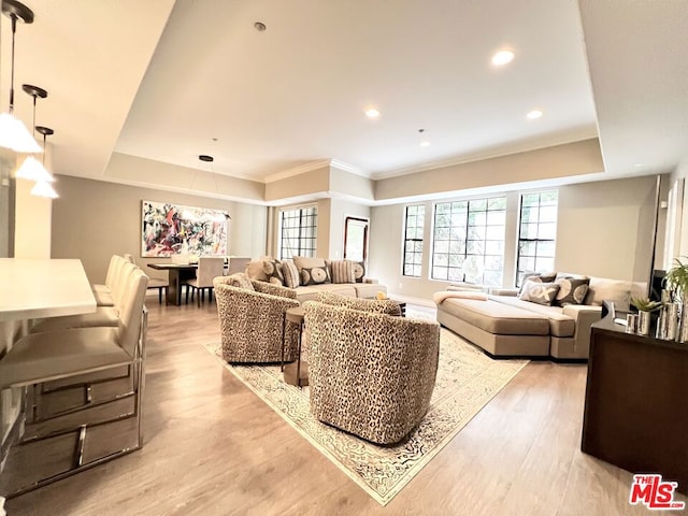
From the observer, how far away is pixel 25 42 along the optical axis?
1854 mm

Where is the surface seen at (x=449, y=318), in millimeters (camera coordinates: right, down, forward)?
(1581, 907, 4418)

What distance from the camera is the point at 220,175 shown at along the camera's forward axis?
7.13 metres

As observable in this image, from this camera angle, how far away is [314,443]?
1.80 m

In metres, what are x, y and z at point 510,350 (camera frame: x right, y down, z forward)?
(1.89, 1.06, 3.38)

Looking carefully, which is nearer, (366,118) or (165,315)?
(366,118)

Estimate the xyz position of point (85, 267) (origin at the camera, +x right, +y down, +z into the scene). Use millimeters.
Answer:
(-5321, 188, 6090)

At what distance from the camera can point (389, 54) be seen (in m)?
2.64

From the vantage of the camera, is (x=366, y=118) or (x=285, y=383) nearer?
(x=285, y=383)

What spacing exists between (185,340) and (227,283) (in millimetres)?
1237

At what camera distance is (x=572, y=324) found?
334 cm

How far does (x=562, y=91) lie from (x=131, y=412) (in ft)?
16.0

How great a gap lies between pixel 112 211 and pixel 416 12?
6.90 m

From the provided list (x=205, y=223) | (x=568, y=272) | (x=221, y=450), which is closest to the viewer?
(x=221, y=450)

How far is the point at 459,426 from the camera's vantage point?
6.75ft

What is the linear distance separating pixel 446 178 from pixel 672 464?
494 cm

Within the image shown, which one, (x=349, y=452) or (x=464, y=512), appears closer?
(x=464, y=512)

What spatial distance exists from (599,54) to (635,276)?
13.4 ft

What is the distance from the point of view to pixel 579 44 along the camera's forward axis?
2387 millimetres

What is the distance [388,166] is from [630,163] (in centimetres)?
376

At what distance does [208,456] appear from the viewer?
167cm

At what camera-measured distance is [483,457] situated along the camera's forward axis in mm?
1752

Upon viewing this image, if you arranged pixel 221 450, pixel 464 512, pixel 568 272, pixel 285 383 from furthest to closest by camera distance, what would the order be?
1. pixel 568 272
2. pixel 285 383
3. pixel 221 450
4. pixel 464 512
